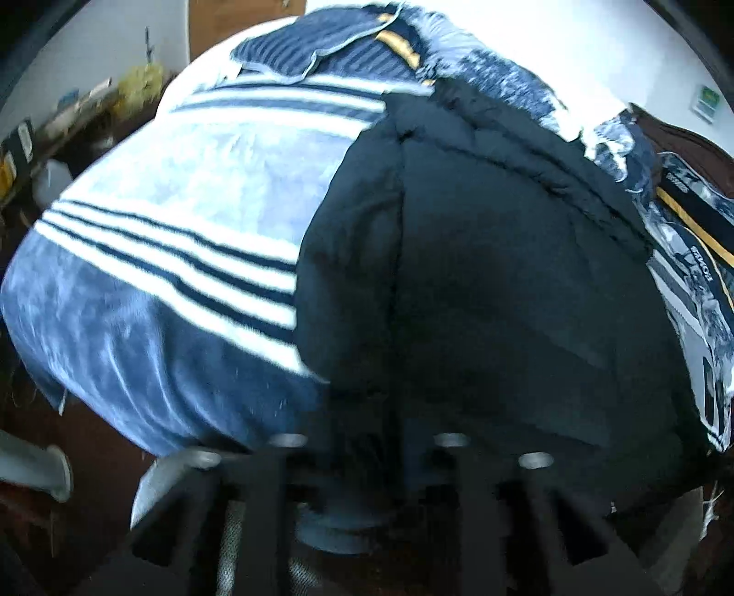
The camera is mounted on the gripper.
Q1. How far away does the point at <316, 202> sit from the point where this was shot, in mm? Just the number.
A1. 253

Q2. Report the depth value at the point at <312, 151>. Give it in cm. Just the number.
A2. 30.5

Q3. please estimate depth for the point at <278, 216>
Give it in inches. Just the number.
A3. 9.3

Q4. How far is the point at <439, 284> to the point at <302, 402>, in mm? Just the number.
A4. 121

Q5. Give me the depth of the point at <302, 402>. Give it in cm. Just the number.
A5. 16.2

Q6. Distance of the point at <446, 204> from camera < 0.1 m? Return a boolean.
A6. false

